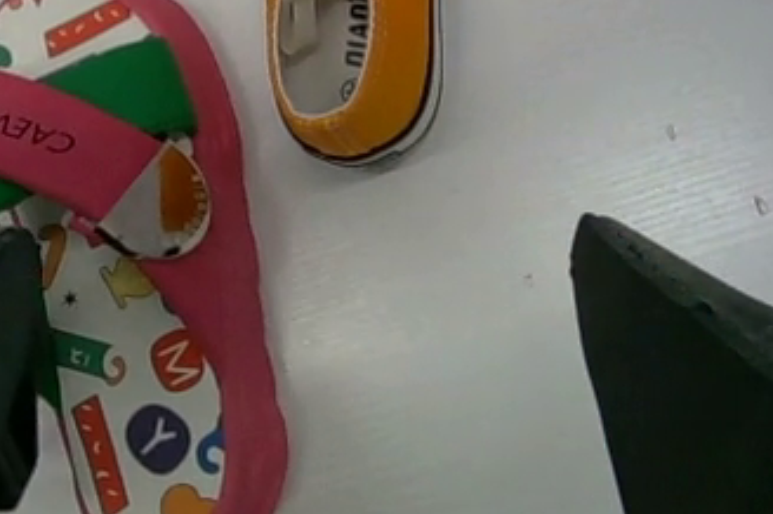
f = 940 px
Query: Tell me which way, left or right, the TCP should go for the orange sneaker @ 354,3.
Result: right
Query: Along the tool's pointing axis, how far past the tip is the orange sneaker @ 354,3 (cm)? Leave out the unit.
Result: 20.0
